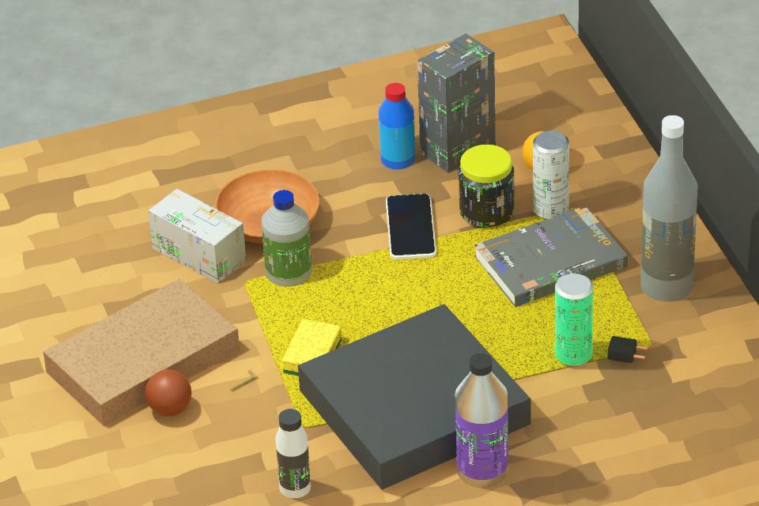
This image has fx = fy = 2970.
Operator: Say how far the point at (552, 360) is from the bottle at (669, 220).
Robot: 26cm
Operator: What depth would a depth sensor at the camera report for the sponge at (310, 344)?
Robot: 419cm
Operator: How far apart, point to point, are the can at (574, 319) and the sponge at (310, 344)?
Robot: 38cm
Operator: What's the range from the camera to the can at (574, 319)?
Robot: 412cm
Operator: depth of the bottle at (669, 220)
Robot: 418cm
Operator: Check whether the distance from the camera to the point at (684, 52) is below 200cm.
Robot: No
